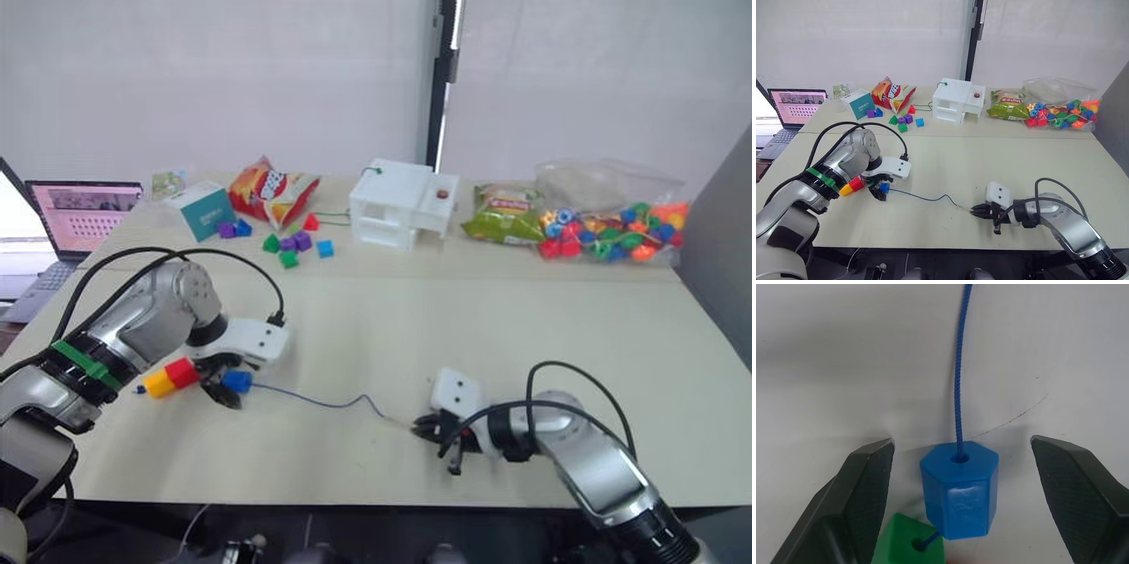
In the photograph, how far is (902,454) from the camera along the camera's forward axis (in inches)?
4.29

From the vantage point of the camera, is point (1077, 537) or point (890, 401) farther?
point (890, 401)

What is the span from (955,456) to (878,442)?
32 millimetres

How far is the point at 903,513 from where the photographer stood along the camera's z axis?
12.1 centimetres

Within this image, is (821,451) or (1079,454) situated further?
(821,451)

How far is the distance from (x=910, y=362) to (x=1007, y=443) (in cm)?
5.9

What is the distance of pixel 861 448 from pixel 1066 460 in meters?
0.072

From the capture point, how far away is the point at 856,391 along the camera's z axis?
0.316ft

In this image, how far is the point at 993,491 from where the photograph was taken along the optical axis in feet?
0.308

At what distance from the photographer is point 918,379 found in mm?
97

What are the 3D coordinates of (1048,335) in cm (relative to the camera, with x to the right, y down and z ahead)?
(4.5, -3.8, 9.7)

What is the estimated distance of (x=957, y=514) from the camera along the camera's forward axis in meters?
0.087

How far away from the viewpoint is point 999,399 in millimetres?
104

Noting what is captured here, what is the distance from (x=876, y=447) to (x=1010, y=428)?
6.3 centimetres

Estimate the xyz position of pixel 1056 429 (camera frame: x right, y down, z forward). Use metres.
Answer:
(0.056, 0.003, 0.112)

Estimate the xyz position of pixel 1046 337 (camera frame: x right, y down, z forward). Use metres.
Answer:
(0.044, -0.037, 0.097)

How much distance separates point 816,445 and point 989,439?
0.262 ft

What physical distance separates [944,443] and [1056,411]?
5.6cm

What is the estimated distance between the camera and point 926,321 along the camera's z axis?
0.089m

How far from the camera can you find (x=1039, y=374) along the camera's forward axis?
102 mm

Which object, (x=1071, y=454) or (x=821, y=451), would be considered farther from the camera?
(x=821, y=451)
